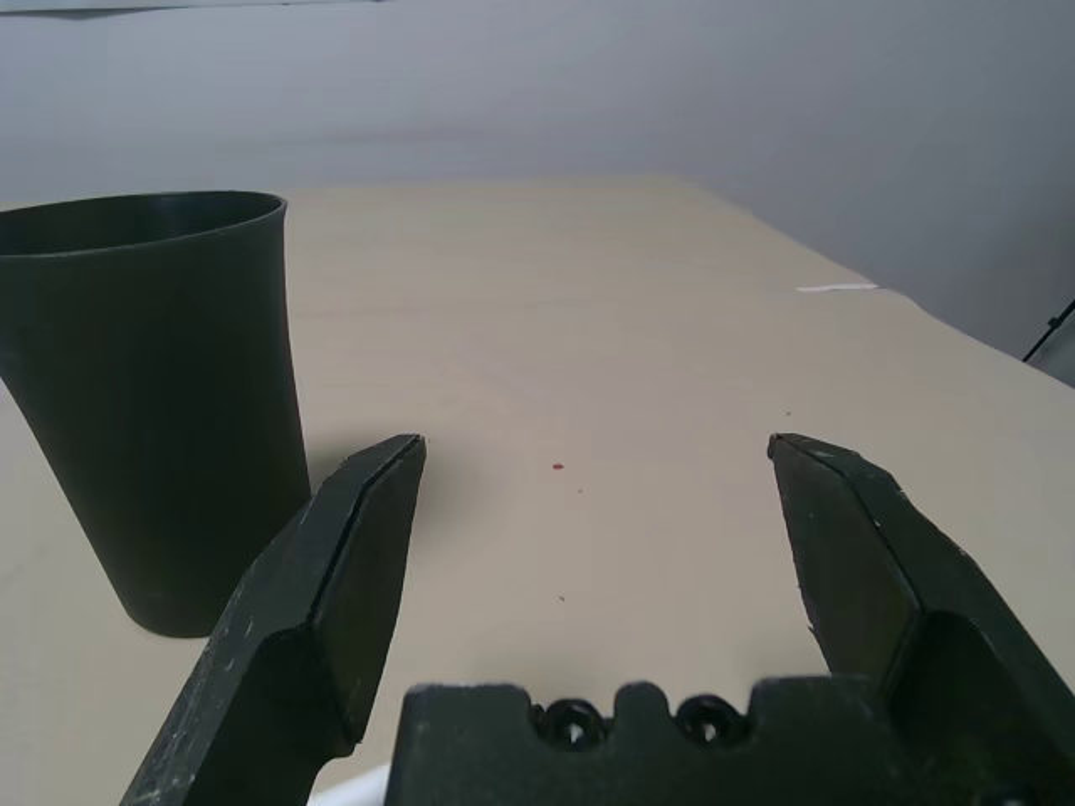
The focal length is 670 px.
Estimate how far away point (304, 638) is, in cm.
7.8
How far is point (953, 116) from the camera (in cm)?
105.3
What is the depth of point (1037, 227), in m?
1.167
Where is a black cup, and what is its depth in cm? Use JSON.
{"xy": [146, 373], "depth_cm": 15.3}
